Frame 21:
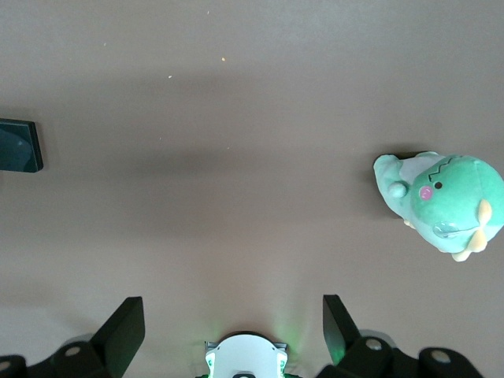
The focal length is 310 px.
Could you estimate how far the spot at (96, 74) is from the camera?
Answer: The spot at (96, 74) sits about 44.9 cm away.
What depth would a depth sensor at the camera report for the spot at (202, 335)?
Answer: 68.4 cm, roughly.
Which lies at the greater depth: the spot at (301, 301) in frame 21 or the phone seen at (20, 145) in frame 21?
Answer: The spot at (301, 301) in frame 21 is the farther one.
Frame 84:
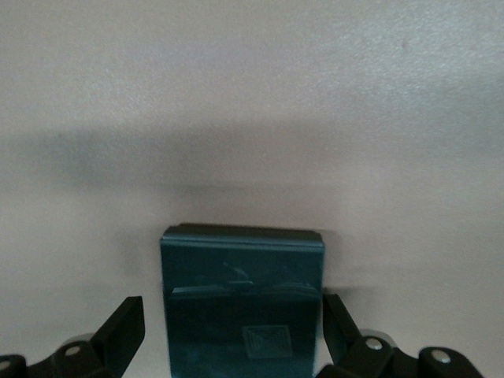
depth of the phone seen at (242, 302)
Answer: Looks like 12.9 cm.
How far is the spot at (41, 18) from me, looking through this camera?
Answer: 12.7 cm from the camera.
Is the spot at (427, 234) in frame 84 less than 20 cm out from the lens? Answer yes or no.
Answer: yes
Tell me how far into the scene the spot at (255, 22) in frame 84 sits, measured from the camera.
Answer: The camera is 12.0 cm from the spot at (255, 22) in frame 84.
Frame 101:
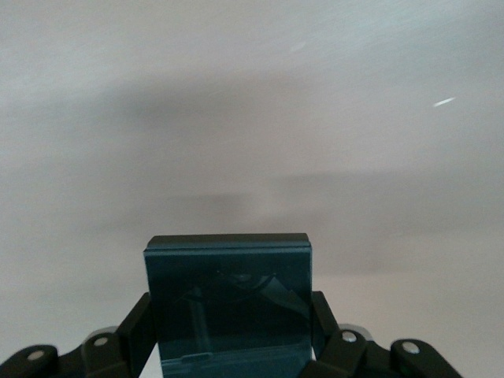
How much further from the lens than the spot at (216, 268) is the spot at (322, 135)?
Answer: Close to 7.4 cm.
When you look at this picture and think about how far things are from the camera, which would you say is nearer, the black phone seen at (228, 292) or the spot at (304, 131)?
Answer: Going with the black phone seen at (228, 292).
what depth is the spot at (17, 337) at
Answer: Estimated at 28.7 cm.
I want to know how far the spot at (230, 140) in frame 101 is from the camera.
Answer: About 20.6 cm.
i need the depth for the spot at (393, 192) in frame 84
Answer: 13.1 cm.
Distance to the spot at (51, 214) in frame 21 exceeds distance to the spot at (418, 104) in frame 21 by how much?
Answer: Around 9.5 cm, I think.
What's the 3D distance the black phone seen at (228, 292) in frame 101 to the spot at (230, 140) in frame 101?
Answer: About 10.8 cm.
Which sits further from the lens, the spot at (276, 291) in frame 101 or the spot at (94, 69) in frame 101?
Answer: The spot at (94, 69) in frame 101, it's more distant.
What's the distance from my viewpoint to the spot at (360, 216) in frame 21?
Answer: Estimated at 54.5 cm.
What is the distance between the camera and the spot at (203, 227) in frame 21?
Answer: The depth is 56.1 cm.
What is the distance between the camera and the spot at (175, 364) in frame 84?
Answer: Around 13.8 cm.
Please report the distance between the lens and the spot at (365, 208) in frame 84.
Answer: Maybe 13.3 cm.
